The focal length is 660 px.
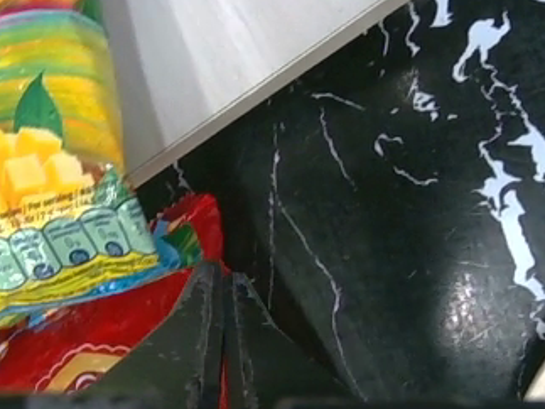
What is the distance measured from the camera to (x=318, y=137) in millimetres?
218

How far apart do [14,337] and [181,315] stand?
129 millimetres

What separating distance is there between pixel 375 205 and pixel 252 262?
45mm

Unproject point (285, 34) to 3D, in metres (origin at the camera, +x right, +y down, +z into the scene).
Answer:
(0.003, -0.039, 0.153)

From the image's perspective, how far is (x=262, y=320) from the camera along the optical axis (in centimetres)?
11.1

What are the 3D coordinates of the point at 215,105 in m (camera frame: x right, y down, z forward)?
(-0.014, -0.024, 0.157)

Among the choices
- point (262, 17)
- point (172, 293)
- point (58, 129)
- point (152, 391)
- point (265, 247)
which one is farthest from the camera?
point (265, 247)

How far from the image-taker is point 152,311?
199 millimetres

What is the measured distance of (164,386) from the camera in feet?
0.271

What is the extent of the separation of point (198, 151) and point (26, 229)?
9.6 centimetres

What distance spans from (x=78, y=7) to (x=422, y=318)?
14.1 cm

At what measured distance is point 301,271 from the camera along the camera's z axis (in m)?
0.221

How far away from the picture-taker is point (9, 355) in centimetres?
21.2

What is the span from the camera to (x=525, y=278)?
0.207 m

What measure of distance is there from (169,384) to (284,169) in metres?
0.142

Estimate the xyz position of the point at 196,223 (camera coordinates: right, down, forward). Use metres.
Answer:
(-0.024, 0.006, 0.206)

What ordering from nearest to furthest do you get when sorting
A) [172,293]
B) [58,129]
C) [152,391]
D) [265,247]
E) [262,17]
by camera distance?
[152,391], [58,129], [262,17], [172,293], [265,247]

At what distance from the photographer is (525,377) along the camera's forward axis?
0.208 m

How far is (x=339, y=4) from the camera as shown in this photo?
0.493ft

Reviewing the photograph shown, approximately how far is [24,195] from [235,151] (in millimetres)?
98

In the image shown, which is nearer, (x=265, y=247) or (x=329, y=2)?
(x=329, y=2)

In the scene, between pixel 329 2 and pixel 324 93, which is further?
pixel 324 93

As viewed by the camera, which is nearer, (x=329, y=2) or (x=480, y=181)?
(x=329, y=2)
